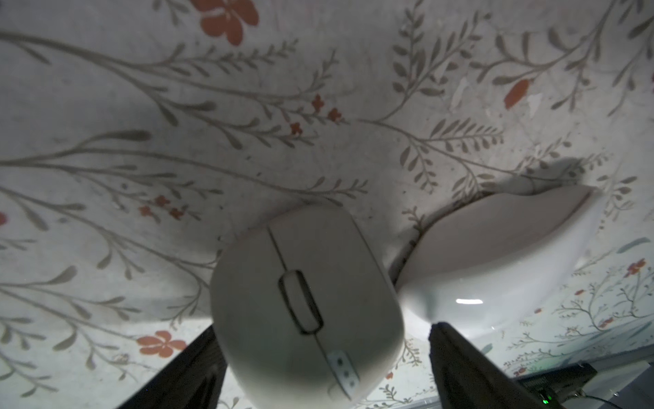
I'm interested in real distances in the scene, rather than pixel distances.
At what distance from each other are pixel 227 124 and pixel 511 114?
0.346ft

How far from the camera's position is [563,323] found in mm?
202

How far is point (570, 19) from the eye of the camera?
79 mm

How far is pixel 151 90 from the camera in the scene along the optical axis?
6.1 centimetres

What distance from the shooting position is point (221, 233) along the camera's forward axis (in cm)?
8.5

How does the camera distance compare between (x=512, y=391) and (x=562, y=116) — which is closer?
(x=512, y=391)

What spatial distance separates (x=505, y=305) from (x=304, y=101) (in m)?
0.111

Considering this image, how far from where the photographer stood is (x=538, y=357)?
0.740 ft

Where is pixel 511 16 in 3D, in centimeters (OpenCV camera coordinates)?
(5.9, -5.6, 7.4)

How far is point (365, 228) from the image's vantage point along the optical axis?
0.327 feet

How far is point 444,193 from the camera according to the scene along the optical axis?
101 millimetres

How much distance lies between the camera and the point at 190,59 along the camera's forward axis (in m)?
0.060

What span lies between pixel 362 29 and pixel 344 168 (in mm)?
39

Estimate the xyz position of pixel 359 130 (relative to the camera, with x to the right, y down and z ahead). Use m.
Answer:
(0.011, -0.024, 0.079)

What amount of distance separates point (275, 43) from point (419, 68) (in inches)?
1.79

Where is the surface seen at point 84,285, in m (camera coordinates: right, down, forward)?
(-0.086, 0.027, 0.082)

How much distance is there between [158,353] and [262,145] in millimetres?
104

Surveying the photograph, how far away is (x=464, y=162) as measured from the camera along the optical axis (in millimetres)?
96

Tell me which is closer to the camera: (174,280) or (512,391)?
(512,391)

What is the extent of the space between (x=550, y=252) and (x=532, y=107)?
0.054 m

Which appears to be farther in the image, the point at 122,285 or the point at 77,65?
the point at 122,285
